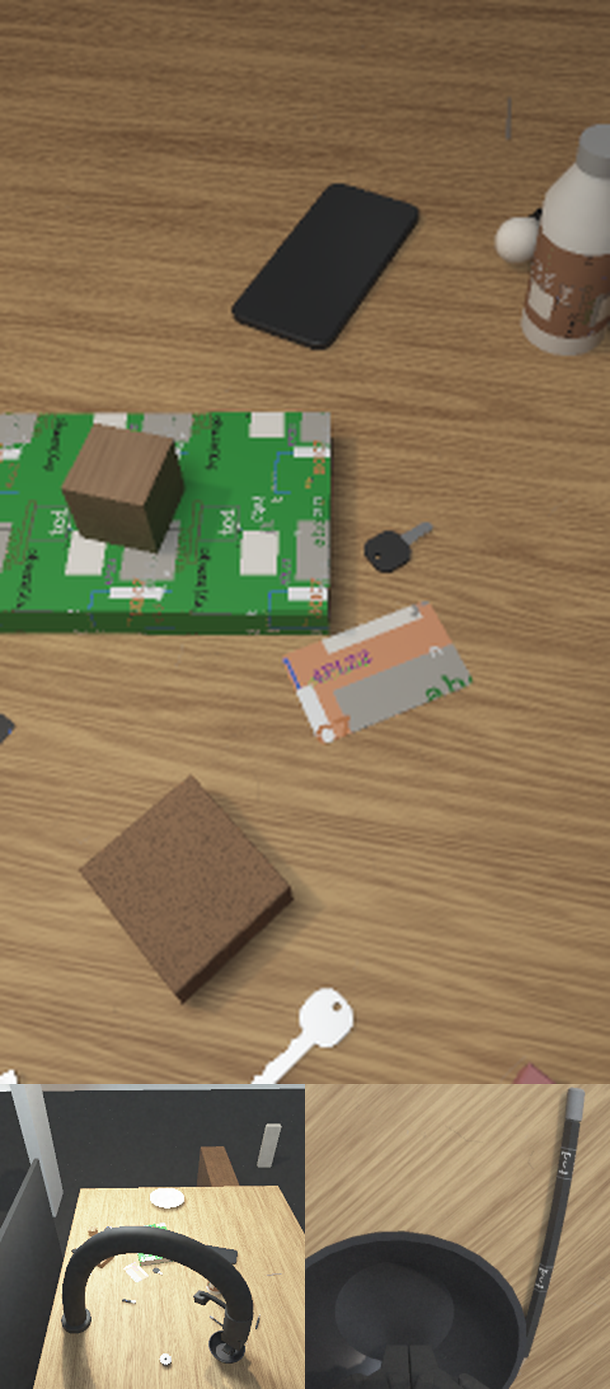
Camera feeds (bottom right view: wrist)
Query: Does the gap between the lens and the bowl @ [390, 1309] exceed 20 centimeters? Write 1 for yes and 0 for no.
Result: 0
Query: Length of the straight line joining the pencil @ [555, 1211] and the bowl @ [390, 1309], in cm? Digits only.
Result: 8.2
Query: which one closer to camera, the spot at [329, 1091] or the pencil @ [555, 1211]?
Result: spot at [329, 1091]
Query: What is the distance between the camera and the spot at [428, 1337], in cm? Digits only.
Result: 17.6
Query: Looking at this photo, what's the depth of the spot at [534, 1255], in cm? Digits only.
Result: 17.4
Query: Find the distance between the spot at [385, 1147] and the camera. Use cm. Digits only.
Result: 14.7
